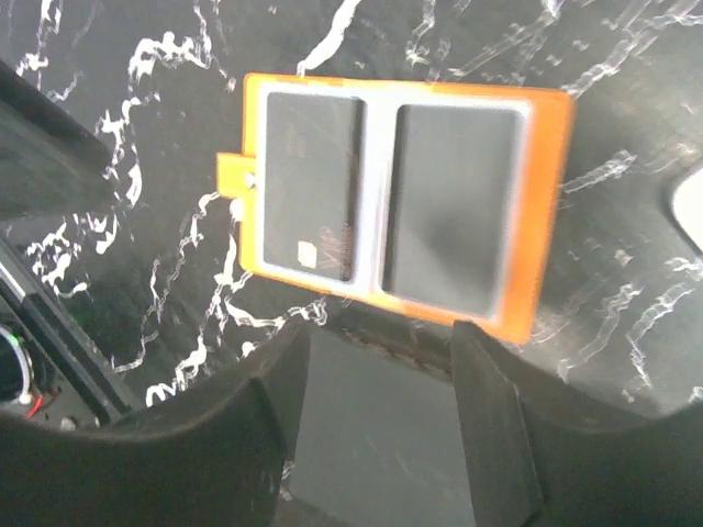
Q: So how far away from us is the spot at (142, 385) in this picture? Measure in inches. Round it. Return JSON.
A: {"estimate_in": 14}
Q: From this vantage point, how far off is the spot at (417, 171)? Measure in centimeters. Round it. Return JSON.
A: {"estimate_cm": 22}
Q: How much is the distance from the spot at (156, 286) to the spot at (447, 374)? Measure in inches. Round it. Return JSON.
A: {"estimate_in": 8}
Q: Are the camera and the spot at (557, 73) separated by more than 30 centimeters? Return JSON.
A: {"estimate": false}
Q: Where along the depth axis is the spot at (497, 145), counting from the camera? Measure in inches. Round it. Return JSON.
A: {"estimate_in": 8}
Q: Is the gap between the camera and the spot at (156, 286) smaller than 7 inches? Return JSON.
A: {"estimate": false}
